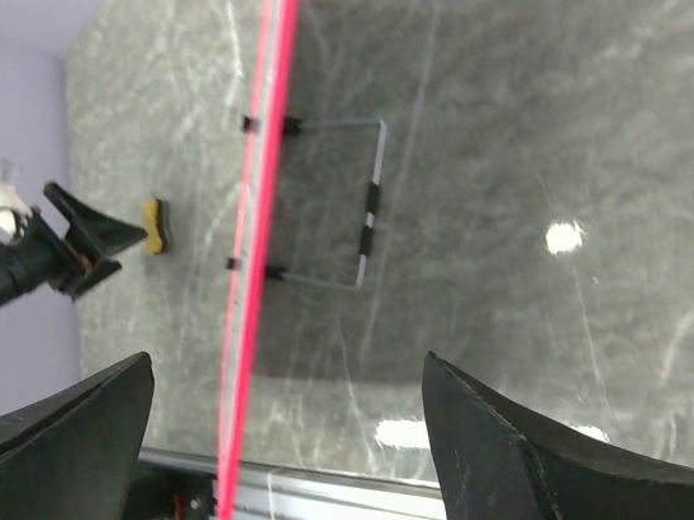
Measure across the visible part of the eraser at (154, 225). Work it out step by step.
Physical size ≈ 7.7 cm
Endpoints: (154, 197), (156, 254)
Size in pixels = √((156 − 154)² + (254 − 197)²) = 57 px
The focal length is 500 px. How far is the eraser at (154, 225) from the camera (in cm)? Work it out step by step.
Distance = focal length × physical size / size in pixels = 500 × 7.7 / 57 = 67.5 cm
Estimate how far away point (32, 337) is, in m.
0.841
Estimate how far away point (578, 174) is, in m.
0.333
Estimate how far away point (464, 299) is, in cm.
38.9
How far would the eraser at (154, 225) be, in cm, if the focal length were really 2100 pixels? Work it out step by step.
Distance = focal length × physical size / size in pixels = 2100 × 7.7 / 57 = 283.7 cm
